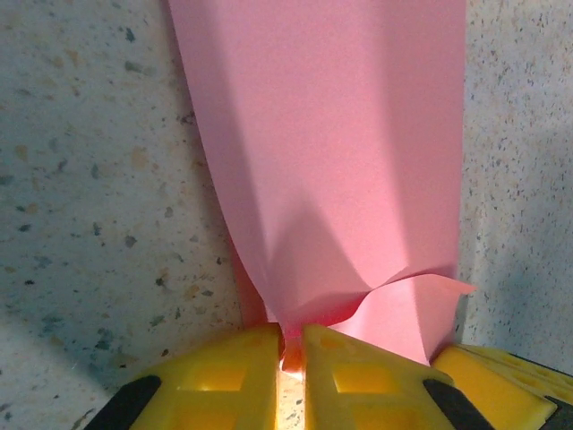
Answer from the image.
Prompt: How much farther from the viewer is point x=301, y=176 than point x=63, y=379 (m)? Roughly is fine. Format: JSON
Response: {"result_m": 0.03}

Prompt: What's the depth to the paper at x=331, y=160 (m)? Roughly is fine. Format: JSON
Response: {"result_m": 0.10}

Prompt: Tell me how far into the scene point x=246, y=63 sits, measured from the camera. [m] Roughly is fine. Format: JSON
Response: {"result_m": 0.08}

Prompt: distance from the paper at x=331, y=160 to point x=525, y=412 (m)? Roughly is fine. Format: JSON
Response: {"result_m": 0.11}

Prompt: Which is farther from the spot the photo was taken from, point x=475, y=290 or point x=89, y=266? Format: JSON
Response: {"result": "point x=475, y=290"}

